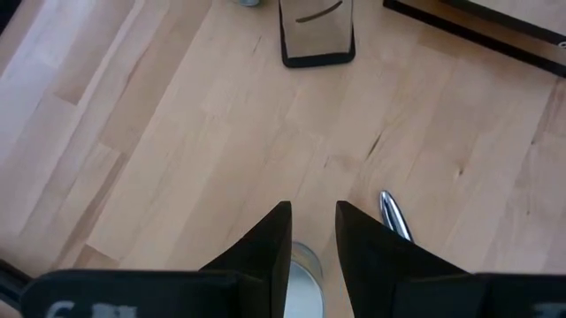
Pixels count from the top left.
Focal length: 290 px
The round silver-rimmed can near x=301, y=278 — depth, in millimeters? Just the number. 231
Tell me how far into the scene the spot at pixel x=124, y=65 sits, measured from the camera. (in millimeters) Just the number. 329
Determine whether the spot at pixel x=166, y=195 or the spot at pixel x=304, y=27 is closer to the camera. spot at pixel x=304, y=27
